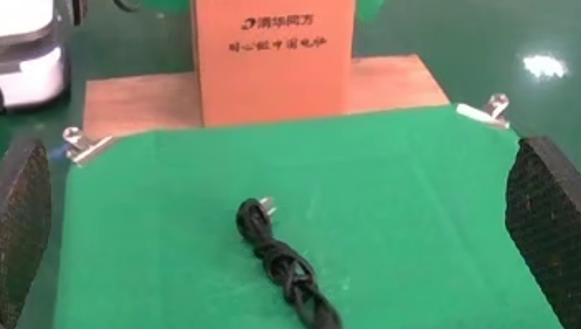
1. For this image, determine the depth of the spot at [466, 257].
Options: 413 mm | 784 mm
784 mm
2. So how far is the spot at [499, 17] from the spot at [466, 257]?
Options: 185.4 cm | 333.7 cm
185.4 cm
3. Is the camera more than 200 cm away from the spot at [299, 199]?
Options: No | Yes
No
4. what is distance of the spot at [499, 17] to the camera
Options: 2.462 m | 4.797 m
2.462 m
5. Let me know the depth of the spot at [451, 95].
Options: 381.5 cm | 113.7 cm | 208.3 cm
208.3 cm
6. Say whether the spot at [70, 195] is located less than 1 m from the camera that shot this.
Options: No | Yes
Yes
